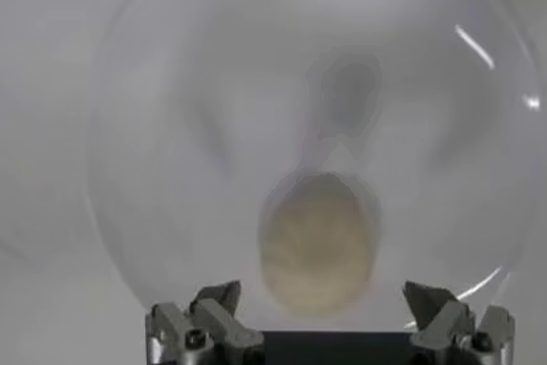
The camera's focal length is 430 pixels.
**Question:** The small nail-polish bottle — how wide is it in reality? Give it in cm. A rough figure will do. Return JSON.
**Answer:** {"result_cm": null}

